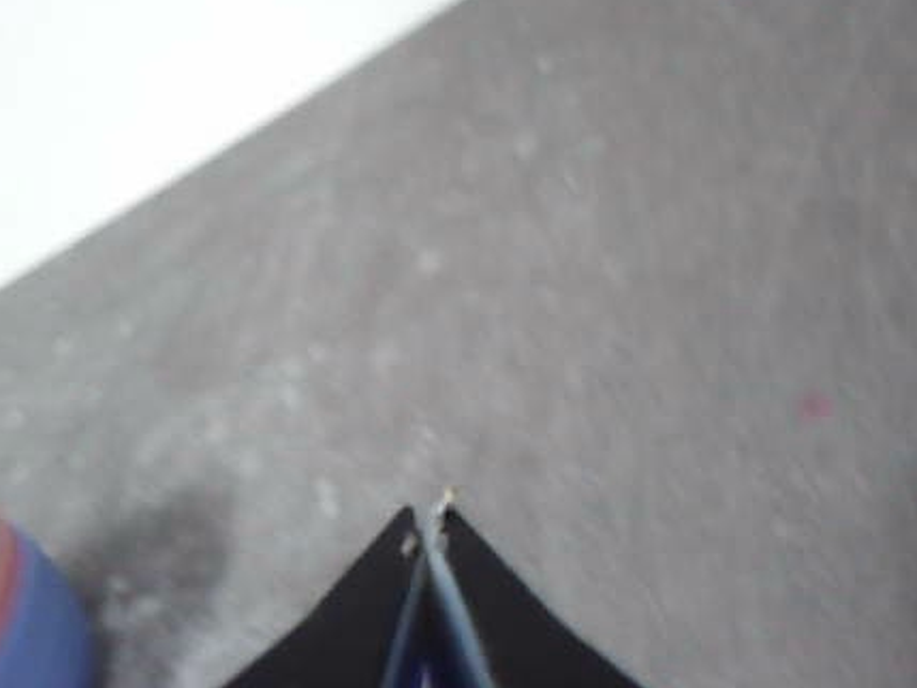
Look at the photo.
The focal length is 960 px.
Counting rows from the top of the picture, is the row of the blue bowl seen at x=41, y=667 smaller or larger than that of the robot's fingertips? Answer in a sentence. The row number is larger for the blue bowl seen at x=41, y=667.
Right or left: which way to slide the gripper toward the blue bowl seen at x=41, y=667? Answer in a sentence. Horizontally, the blue bowl is offset from the gripper to the left.
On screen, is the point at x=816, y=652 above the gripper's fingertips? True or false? False.
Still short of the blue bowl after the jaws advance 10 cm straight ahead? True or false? True
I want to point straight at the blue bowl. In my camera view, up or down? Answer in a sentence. To point straight at the blue bowl, the robot's hand shifts in its camera picture down.
